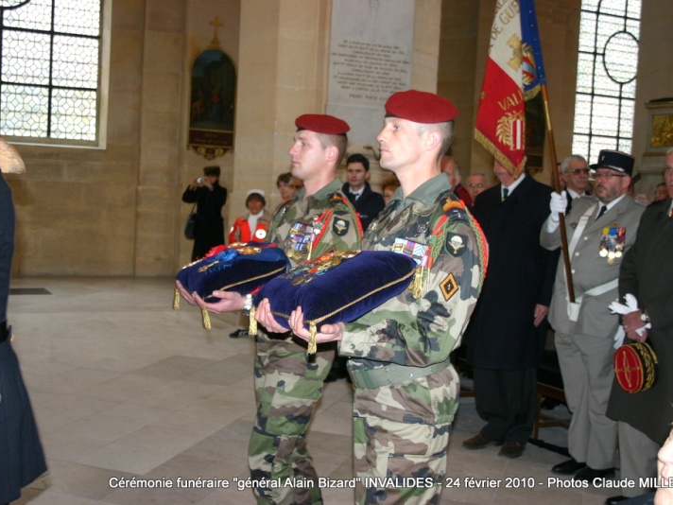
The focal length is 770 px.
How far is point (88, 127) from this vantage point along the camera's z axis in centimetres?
1442

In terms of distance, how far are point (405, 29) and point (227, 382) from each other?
4445mm

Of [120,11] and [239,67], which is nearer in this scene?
[239,67]

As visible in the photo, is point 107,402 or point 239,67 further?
point 239,67

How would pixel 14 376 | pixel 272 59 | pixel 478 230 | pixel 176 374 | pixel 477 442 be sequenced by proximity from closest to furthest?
1. pixel 14 376
2. pixel 478 230
3. pixel 477 442
4. pixel 176 374
5. pixel 272 59

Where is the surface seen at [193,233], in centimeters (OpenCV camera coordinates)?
(-217, -29, 1163)

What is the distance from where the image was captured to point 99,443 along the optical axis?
5.00 metres

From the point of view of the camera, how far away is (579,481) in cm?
479

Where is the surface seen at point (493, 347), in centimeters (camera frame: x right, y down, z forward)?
(109, 66, 534)

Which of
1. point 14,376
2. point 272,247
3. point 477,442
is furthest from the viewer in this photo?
point 477,442

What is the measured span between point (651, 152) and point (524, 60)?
17.2 feet

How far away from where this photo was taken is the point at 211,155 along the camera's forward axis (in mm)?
14132

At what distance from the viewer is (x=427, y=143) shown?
9.07ft

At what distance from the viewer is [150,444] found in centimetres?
503

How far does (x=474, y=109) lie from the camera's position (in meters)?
14.8

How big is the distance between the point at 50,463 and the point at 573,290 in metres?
3.42

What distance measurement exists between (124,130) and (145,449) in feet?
33.2

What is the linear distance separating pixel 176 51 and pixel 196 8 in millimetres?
859

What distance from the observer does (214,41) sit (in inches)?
549

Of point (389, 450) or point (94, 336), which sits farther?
point (94, 336)

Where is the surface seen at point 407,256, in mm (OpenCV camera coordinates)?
(231, 14, 2494)

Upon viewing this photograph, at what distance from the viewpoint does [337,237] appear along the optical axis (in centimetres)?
347

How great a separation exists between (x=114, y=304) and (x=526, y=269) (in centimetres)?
700
